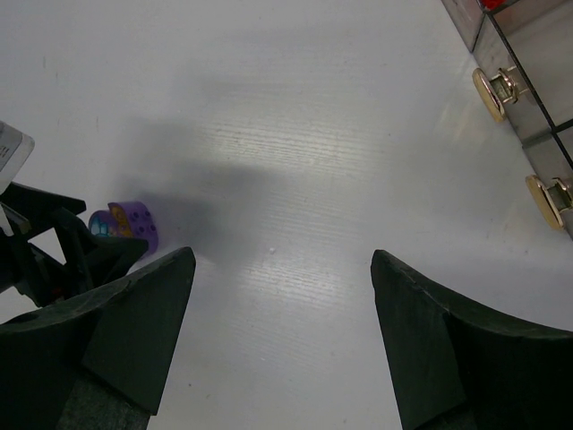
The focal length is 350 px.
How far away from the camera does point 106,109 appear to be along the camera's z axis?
391mm

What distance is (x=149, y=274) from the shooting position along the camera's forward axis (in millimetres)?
109

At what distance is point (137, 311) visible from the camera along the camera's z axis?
0.322 feet

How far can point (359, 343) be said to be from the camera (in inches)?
12.09

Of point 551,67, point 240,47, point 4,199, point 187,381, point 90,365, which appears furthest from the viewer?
point 187,381

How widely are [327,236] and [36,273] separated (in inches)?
8.78

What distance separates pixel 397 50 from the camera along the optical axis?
281mm

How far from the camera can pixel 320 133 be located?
1.009 feet

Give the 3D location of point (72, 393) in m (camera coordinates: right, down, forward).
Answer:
(-0.045, 0.037, 0.071)

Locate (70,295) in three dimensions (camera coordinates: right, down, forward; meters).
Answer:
(-0.168, 0.062, 0.262)

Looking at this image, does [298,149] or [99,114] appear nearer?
[298,149]

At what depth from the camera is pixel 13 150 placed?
0.666 feet

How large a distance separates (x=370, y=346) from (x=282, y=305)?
0.284ft

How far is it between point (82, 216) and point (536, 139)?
1.483 ft

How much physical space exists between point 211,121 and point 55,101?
0.222 metres

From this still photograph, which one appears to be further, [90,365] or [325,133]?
[325,133]

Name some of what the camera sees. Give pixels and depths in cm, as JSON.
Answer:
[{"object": "container", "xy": [527, 81], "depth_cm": 19.5}, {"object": "legos", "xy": [133, 224], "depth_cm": 35.1}]

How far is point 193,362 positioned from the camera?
37.1 centimetres
